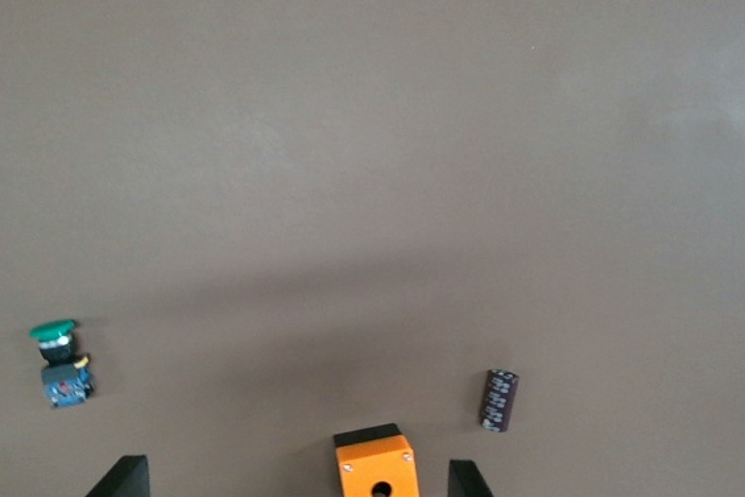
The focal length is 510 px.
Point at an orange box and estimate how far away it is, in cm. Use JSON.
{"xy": [376, 480], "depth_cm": 49.5}
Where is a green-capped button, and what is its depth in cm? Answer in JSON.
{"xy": [61, 365], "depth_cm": 47.7}
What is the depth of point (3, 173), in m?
0.47
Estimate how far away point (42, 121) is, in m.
0.47
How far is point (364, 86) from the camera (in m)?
0.49
